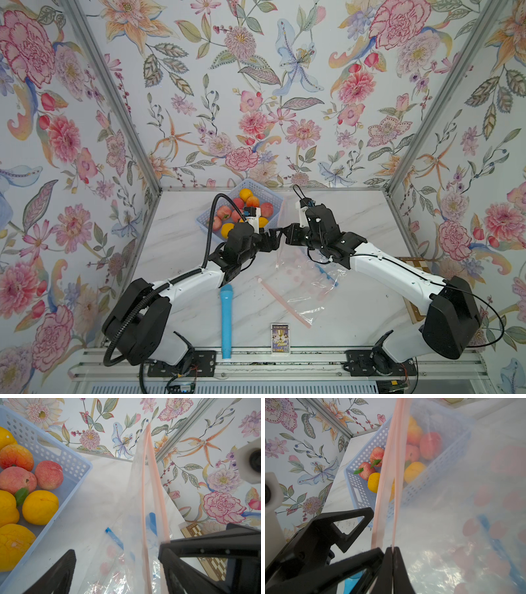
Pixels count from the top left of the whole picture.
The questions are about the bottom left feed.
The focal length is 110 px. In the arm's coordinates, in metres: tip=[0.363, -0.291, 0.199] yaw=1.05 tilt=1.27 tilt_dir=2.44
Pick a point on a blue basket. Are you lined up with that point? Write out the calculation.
Blue basket: at (72, 466)
Spot straight below the gripper: (71, 581)
Offset right in the picture ≈ -0.077 m
Offset up in the picture ≈ 0.238 m
Picture right, in the arm's axes = (cos(yaw), sin(yaw)) = (cos(1.05), sin(1.05)) = (0.498, 0.867)
Picture up, in the arm's axes = (-sin(yaw), cos(yaw)) = (-0.867, 0.498)
Move = offset right × picture right + offset up × picture up = -0.077 × (0.498, 0.867) + 0.238 × (-0.867, 0.498) = (-0.245, 0.052) m
Target = tip + move = (0.363, -0.291) + (-0.245, 0.052) = (0.118, -0.239) m
Length of the move = √((-0.245)² + 0.052²) = 0.250 m
Lined up (within 0.02 m)? 0.250 ≥ 0.02, so no
